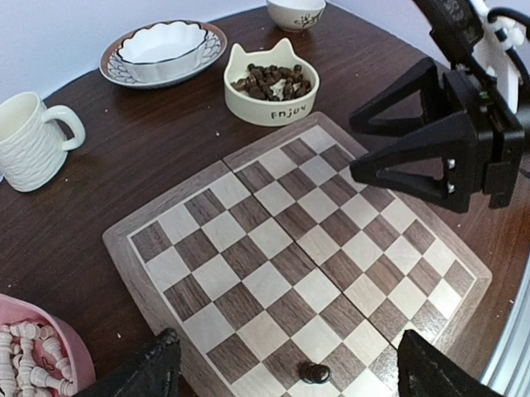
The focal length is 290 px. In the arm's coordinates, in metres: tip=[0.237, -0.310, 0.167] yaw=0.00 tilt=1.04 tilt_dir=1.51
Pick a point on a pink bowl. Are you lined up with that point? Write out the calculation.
Pink bowl: at (76, 355)
Spot straight below the gripper: (271, 363)
Error right in the image ≈ -0.158 m
Error up in the image ≈ -0.018 m (measured parallel to the ground, though from here the point appears above the landing spot)
Image right, in the arm's axes = (cos(yaw), sin(yaw)) = (cos(0.00), sin(0.00)) = (1.000, 0.000)
Image up, in the arm's axes = (-sin(yaw), cos(yaw)) = (0.000, 1.000)
Move = error right * image right + error up * image up = -0.158 * (1.000, 0.000) + (-0.018) * (0.000, 1.000) = (-0.158, -0.018) m
Target = tip + move = (0.237, -0.310) + (-0.158, -0.018) = (0.079, -0.328) m
Distance to move = sqrt((-0.158)^2 + (-0.018)^2) = 0.159 m
Lined up (within 0.02 m)? 0.159 >= 0.02, so no
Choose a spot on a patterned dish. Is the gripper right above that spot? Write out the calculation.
Patterned dish: at (111, 67)
Spot straight below the gripper: (271, 363)
Error right in the image ≈ -0.258 m
Error up in the image ≈ 0.350 m
Image right, in the arm's axes = (cos(yaw), sin(yaw)) = (cos(0.00), sin(0.00)) = (1.000, 0.000)
Image up, in the arm's axes = (-sin(yaw), cos(yaw)) = (0.000, 1.000)
Move = error right * image right + error up * image up = -0.258 * (1.000, 0.000) + 0.350 * (0.000, 1.000) = (-0.258, 0.350) m
Target = tip + move = (0.237, -0.310) + (-0.258, 0.350) = (-0.021, 0.040) m
Distance to move = sqrt((-0.258)^2 + 0.350^2) = 0.435 m
Lined up (within 0.02 m)? 0.435 >= 0.02, so no
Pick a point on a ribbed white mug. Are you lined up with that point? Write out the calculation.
Ribbed white mug: at (36, 147)
Spot straight below the gripper: (271, 363)
Error right in the image ≈ -0.277 m
Error up in the image ≈ 0.173 m
Image right, in the arm's axes = (cos(yaw), sin(yaw)) = (cos(0.00), sin(0.00)) = (1.000, 0.000)
Image up, in the arm's axes = (-sin(yaw), cos(yaw)) = (0.000, 1.000)
Move = error right * image right + error up * image up = -0.277 * (1.000, 0.000) + 0.173 * (0.000, 1.000) = (-0.277, 0.173) m
Target = tip + move = (0.237, -0.310) + (-0.277, 0.173) = (-0.040, -0.137) m
Distance to move = sqrt((-0.277)^2 + 0.173^2) = 0.327 m
Lined up (within 0.02 m)? 0.327 >= 0.02, so no
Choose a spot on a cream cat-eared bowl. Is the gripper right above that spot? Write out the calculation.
Cream cat-eared bowl: at (258, 112)
Spot straight below the gripper: (271, 363)
Error right in the image ≈ -0.026 m
Error up in the image ≈ 0.274 m
Image right, in the arm's axes = (cos(yaw), sin(yaw)) = (cos(0.00), sin(0.00)) = (1.000, 0.000)
Image up, in the arm's axes = (-sin(yaw), cos(yaw)) = (0.000, 1.000)
Move = error right * image right + error up * image up = -0.026 * (1.000, 0.000) + 0.274 * (0.000, 1.000) = (-0.026, 0.274) m
Target = tip + move = (0.237, -0.310) + (-0.026, 0.274) = (0.211, -0.036) m
Distance to move = sqrt((-0.026)^2 + 0.274^2) = 0.275 m
Lined up (within 0.02 m)? 0.275 >= 0.02, so no
